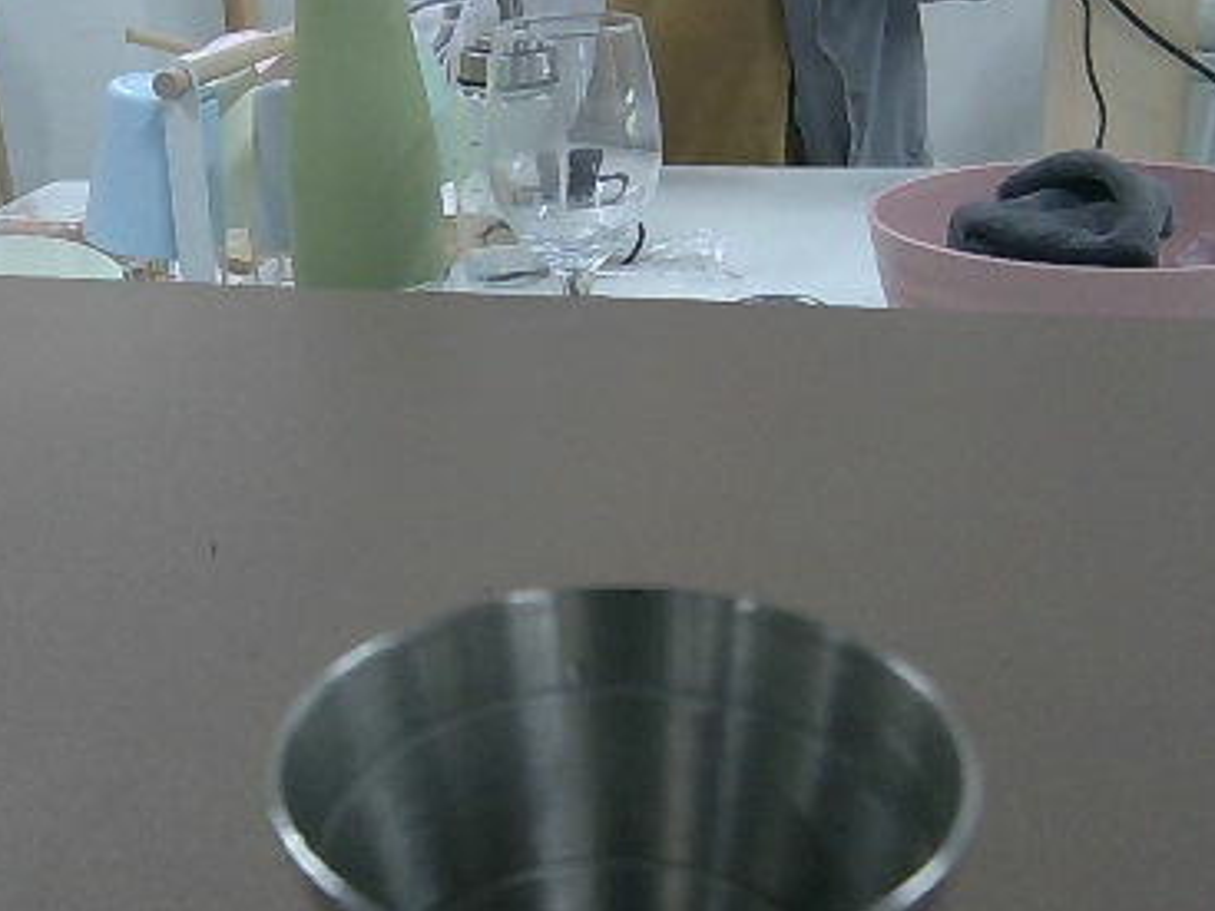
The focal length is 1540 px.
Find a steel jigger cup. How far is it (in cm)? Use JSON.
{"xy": [624, 843], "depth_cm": 12.9}
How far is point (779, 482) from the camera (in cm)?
42.4
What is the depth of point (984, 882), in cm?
26.4
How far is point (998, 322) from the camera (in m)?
0.53
